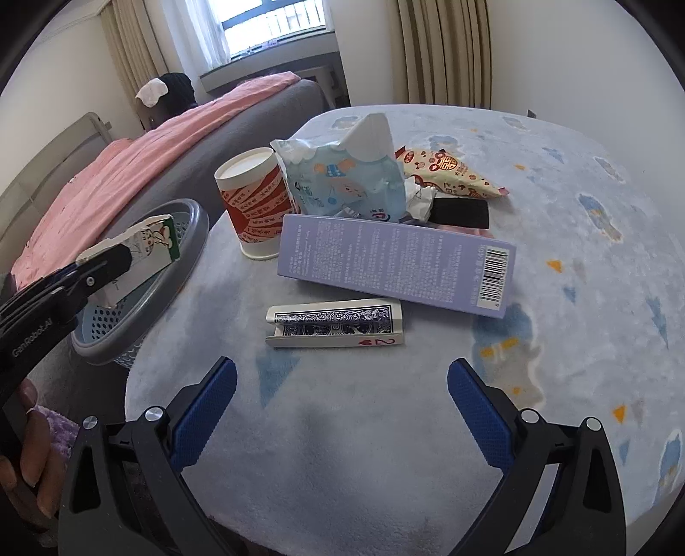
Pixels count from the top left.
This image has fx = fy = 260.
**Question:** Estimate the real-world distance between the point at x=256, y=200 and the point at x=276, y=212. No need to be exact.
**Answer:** 0.02 metres

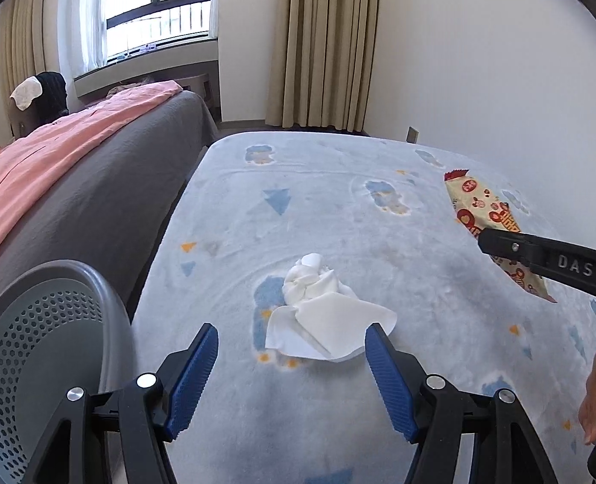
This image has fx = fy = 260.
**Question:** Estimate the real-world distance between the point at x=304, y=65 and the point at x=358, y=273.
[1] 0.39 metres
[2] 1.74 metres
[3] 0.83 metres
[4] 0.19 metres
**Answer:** 2

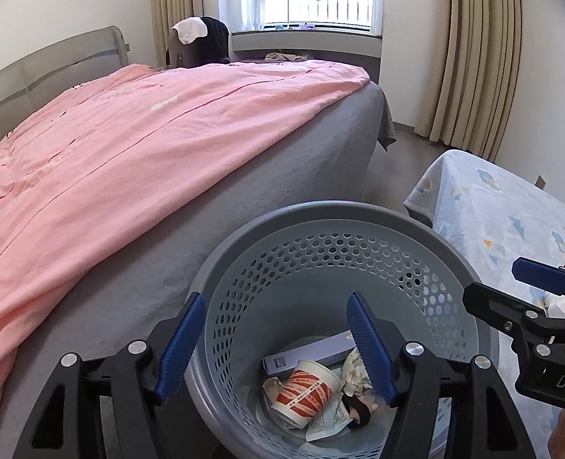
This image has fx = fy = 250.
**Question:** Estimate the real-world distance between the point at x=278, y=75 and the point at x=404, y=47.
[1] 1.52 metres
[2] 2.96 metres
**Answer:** 1

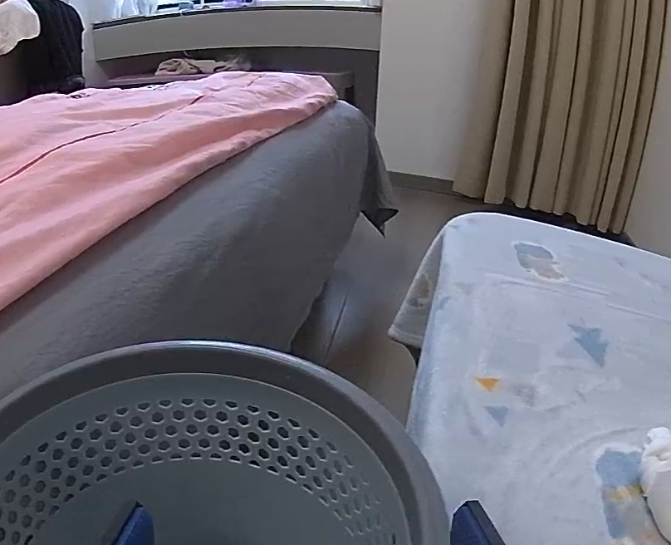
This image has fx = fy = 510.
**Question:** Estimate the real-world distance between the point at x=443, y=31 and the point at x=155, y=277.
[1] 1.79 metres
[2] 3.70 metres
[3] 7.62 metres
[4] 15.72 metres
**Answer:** 1

